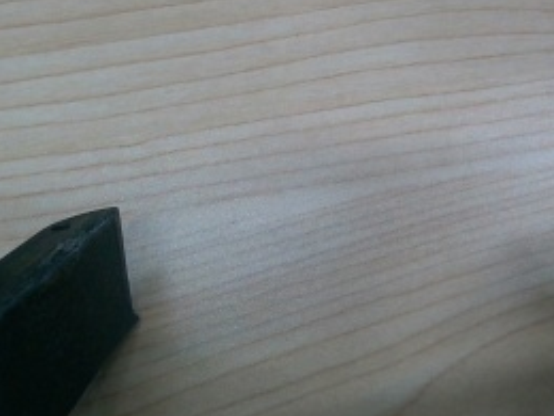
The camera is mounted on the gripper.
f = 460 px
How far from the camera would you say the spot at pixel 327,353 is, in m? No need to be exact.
0.10 m
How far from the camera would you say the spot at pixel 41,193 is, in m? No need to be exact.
0.12 m
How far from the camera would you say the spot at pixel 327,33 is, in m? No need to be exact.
0.13 m
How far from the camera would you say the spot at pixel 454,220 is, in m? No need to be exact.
0.11 m
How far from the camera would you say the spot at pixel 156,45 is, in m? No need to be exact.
0.14 m
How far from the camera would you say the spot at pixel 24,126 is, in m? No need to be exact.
0.13 m
